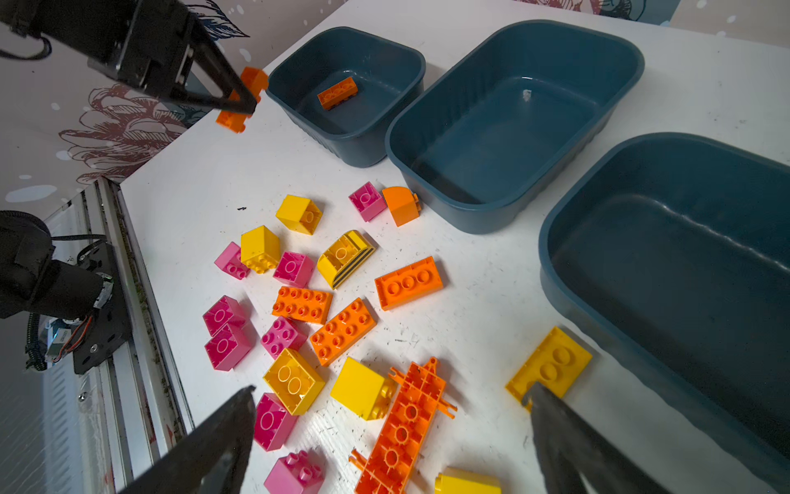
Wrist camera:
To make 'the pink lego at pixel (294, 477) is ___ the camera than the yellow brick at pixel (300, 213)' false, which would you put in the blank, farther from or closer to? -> Farther from.
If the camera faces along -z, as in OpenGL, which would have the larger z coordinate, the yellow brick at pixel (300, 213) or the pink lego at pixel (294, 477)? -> The pink lego.
